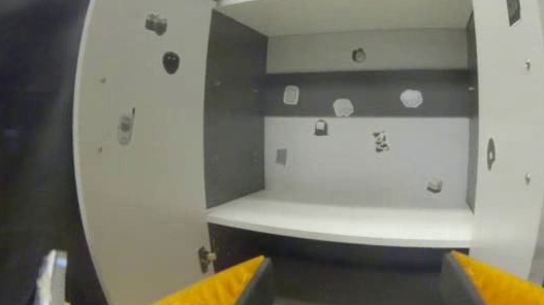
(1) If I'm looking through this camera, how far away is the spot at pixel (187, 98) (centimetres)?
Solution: 52.3 cm.
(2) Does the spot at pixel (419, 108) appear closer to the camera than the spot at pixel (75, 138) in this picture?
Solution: No.
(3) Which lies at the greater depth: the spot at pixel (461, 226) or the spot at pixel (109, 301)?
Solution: The spot at pixel (461, 226).
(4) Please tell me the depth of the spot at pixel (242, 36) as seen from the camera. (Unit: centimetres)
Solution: 67.1 cm.
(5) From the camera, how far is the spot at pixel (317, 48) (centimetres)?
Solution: 74.2 cm.
